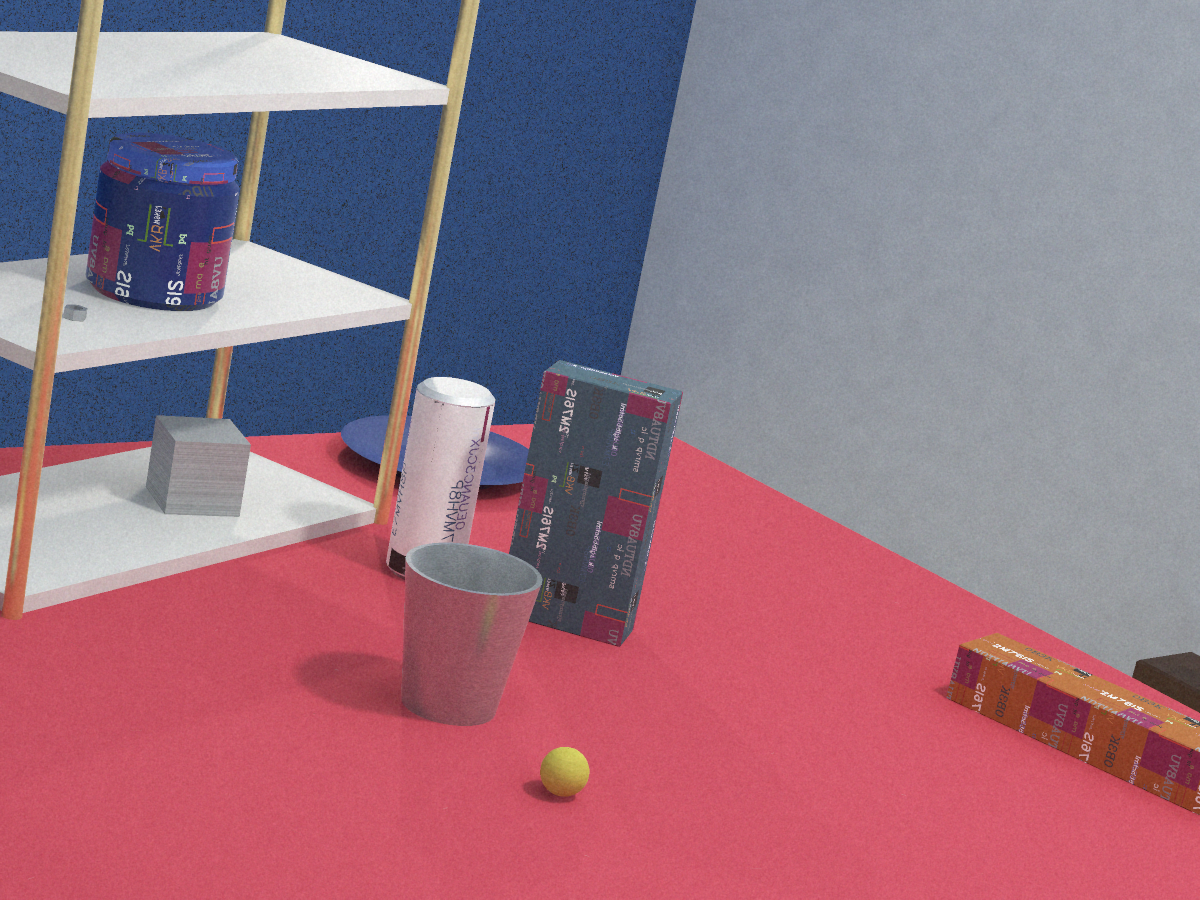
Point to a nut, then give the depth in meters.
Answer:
(75,312), 1.514 meters

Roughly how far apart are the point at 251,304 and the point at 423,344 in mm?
3076

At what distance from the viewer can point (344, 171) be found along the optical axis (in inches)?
174.09

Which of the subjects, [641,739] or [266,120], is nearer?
[641,739]

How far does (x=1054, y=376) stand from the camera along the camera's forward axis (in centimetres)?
438.0

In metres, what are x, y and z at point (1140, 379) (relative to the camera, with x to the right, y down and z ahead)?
(0.933, -0.122, 4.257)

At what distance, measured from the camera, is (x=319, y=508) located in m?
1.74

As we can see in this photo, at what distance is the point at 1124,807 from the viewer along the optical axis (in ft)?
5.01

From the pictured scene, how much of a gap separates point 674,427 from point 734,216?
3.31 m

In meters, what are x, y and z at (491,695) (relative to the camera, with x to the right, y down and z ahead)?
(-0.064, 0.145, 1.455)

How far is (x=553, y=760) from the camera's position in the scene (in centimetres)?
137.6

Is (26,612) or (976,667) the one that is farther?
(976,667)

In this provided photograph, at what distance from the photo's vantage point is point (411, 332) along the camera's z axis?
1.72 m

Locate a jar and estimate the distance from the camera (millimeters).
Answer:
(163,222), 1554 millimeters

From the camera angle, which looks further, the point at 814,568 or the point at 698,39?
the point at 698,39

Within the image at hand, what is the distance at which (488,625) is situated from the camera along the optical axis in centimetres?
142.6

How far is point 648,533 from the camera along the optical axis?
1.62 metres

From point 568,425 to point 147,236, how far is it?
0.29m

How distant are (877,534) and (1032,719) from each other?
3090 mm
